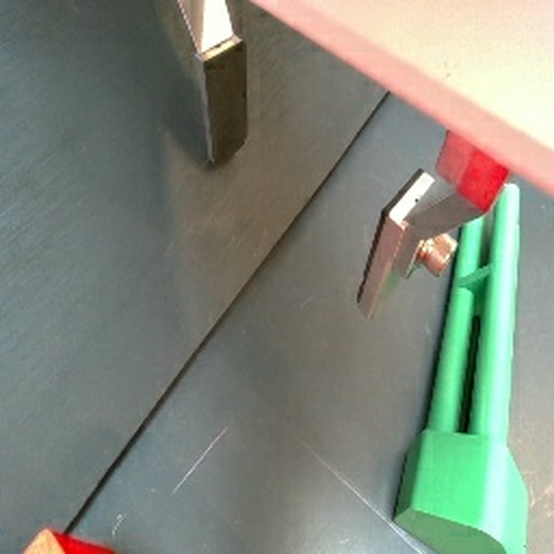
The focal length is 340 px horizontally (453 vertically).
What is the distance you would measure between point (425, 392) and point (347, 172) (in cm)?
12.2

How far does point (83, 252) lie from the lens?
133 mm

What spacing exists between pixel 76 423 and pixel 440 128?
0.28m

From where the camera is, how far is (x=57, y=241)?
0.417ft

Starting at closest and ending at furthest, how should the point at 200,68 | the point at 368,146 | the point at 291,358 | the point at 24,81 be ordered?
the point at 24,81 → the point at 200,68 → the point at 291,358 → the point at 368,146

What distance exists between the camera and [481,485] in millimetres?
113

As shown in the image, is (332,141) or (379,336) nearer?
(379,336)

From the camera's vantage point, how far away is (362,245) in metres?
0.20

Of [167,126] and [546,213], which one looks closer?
[167,126]

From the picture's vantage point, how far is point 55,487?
0.13m

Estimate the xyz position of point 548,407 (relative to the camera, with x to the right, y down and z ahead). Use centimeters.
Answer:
(13.5, 4.7, 16.3)

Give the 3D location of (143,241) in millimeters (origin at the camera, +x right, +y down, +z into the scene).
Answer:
(-55, -12, 147)

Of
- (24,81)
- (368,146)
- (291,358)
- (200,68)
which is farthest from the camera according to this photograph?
(368,146)

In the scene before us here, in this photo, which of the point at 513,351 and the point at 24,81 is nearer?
the point at 24,81

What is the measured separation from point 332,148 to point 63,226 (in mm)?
161

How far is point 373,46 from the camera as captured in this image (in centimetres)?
6.7

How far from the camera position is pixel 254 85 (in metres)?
0.18

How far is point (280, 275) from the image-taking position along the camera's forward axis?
7.62 inches

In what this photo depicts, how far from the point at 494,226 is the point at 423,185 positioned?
103mm

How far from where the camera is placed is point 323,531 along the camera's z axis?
13.8cm

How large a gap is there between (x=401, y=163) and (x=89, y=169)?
19.8 centimetres

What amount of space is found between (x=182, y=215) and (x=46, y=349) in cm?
6.8

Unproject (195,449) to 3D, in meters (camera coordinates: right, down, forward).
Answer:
(-0.033, 0.057, 0.151)
